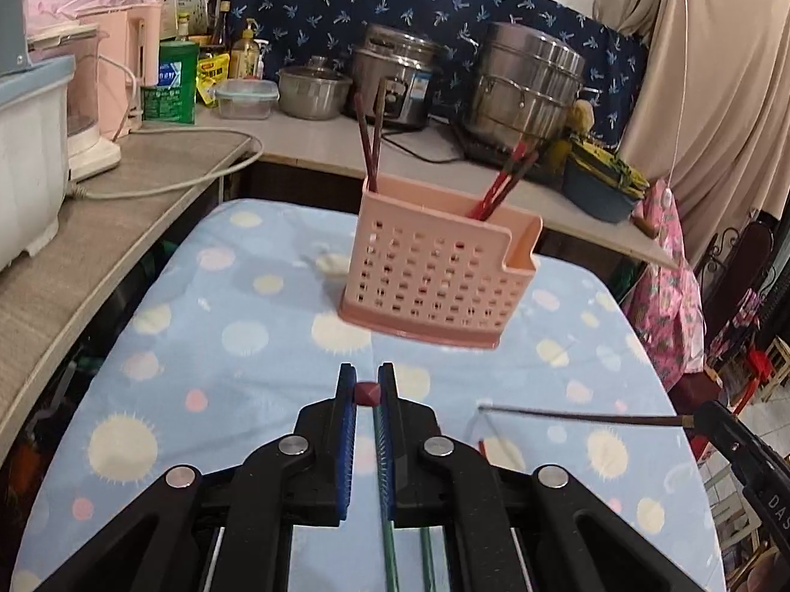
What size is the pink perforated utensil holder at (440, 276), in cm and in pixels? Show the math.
Actual span ≈ 15.9 cm
Edge pixels: (425, 341), (457, 192)
Span in pixels = √((457 - 425)² + (341 - 192)²) = 152 px
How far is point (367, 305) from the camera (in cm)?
37.6
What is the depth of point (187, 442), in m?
0.24
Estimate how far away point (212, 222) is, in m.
0.49
